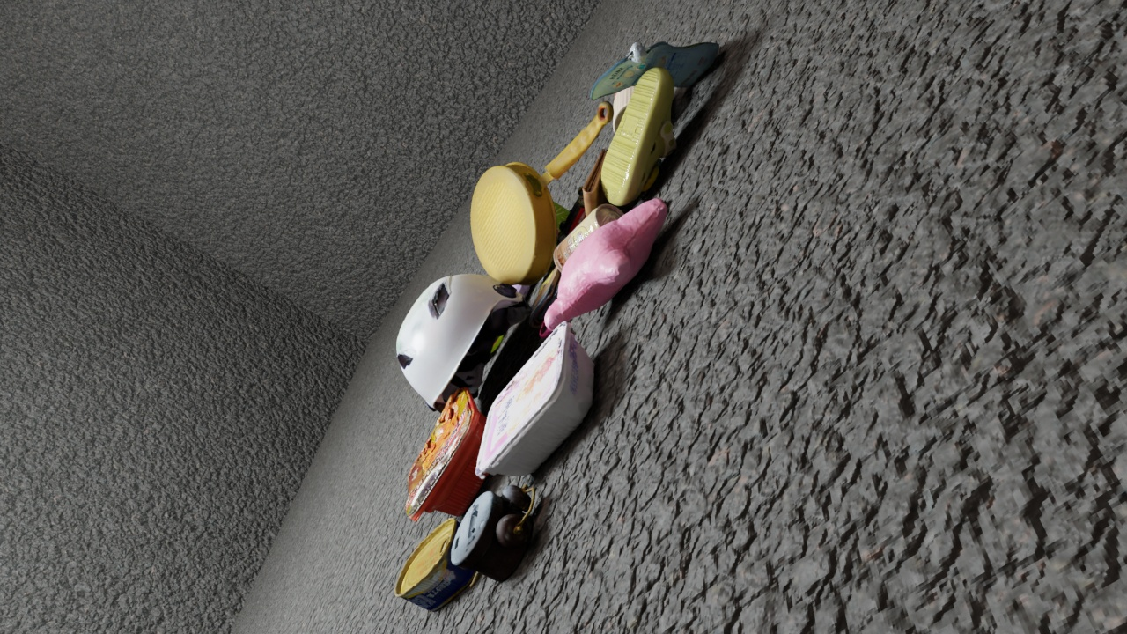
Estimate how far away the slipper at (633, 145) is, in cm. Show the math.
Edge pixels: (667, 71), (617, 206)
Physical size across the view ≈ 19.5 cm
Size in pixels = √((667 - 617)² + (206 - 71)²) = 144 px
Focal length ≈ 810 px
Depth = focal length × physical size / size in pixels = 810 × 19.5 / 144 = 109.7 cm
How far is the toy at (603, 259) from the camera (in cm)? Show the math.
Edge pixels: (540, 331), (666, 205)
Physical size across the view ≈ 21.6 cm
Size in pixels = √((666 - 540)² + (331 - 205)²) = 178 px
Depth = focal length × physical size / size in pixels = 810 × 21.6 / 178 = 98.3 cm
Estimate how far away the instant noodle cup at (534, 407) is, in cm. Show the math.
Edge pixels: (584, 349), (477, 474)
Physical size across the view ≈ 18.8 cm
Size in pixels = √((584 - 477)² + (474 - 349)²) = 165 px
Depth = focal length × physical size / size in pixels = 810 × 18.8 / 165 = 92.3 cm
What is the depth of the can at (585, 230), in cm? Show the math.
Edge pixels: (555, 265), (615, 206)
Physical size across the view ≈ 11.7 cm
Size in pixels = √((615 - 555)² + (265 - 206)²) = 84 px
Depth = focal length × physical size / size in pixels = 810 × 11.7 / 84 = 112.8 cm
